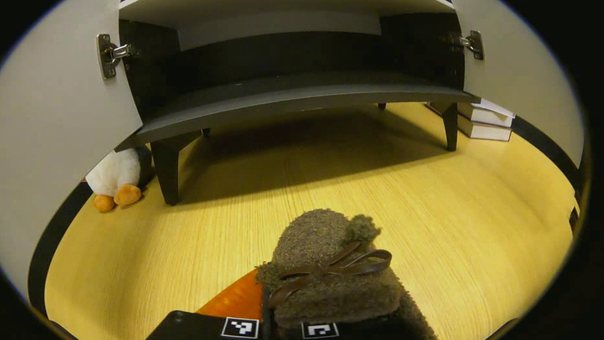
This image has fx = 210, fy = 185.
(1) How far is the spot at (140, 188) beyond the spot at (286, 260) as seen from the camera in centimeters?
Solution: 16cm
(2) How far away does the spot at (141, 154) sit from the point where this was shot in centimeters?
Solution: 29cm
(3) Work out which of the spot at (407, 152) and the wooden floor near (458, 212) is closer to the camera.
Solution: the wooden floor near (458, 212)
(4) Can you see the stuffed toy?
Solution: yes
